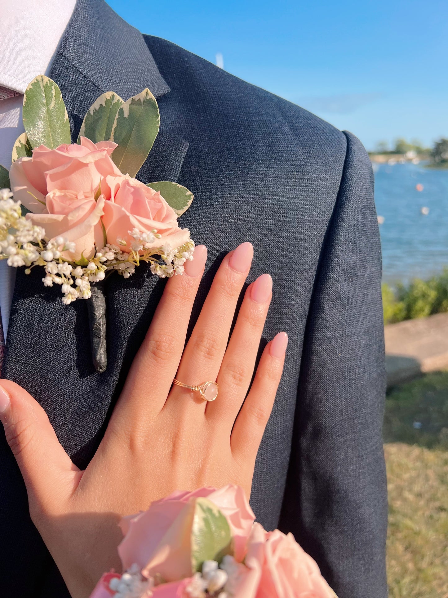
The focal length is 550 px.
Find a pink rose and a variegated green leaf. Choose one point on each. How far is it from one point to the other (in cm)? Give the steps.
Pink rose: pixel (174, 530), depth ≈ 19.9 cm
Variegated green leaf: pixel (135, 131), depth ≈ 27.6 cm
Gap across the image ≈ 16.8 cm
Depth gap = 27.6 − 19.9 = 7.7 cm
Total distance = √(gap across the image² + depth gap²) = √(16.8² + 7.7²) = 18.5 cm
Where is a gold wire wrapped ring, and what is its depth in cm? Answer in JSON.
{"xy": [202, 389], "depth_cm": 30.8}
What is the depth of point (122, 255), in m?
0.263
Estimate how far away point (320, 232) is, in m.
0.327
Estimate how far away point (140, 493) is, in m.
0.288
